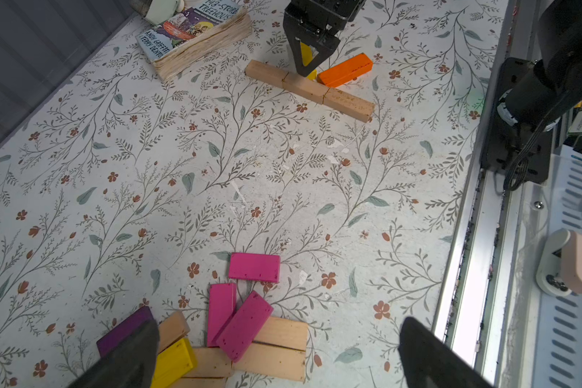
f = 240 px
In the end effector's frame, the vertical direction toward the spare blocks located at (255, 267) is down.
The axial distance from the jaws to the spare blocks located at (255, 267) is 15.7 cm.
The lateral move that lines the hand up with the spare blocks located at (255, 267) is 2.5 cm to the left.
